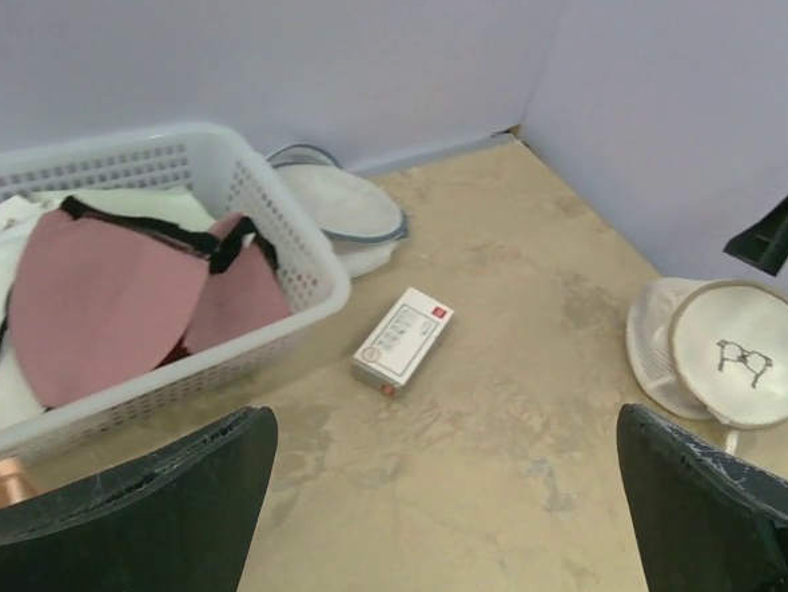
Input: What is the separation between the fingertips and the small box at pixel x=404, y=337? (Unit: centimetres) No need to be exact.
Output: 42 cm
